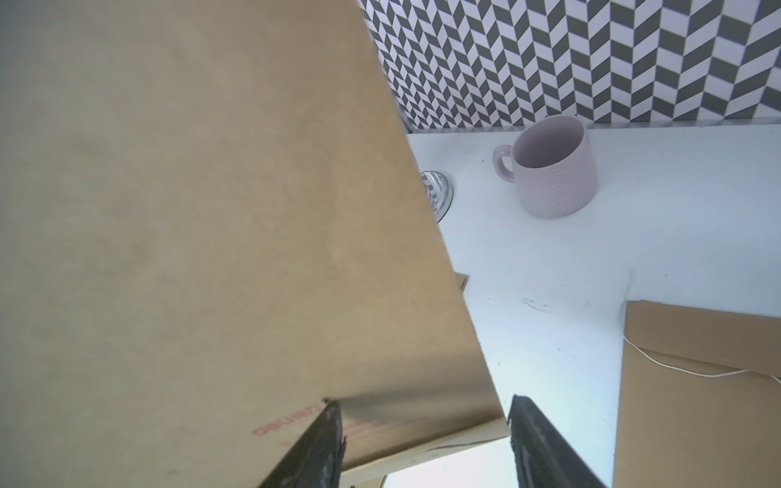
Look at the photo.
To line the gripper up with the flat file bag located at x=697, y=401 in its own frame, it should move 23.8 cm to the right and 11.7 cm down.
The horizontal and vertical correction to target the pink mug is 17.0 cm to the right and 2.8 cm up.
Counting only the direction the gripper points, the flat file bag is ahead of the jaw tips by 9.2 cm.
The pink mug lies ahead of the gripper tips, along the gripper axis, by 27.5 cm.
